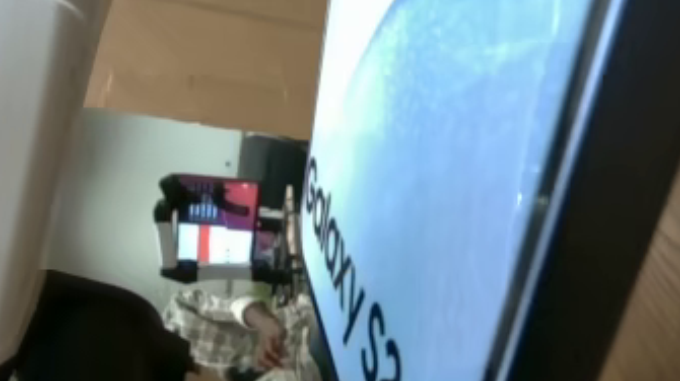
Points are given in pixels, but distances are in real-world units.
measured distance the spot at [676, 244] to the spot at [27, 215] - 38.5cm
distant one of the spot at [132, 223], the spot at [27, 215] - the spot at [132, 223]
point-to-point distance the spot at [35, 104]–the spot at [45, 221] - 5.0cm
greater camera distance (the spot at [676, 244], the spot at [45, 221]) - the spot at [676, 244]
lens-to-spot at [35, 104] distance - 21.6cm
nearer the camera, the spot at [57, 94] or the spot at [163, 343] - the spot at [57, 94]
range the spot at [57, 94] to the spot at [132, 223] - 341.9cm
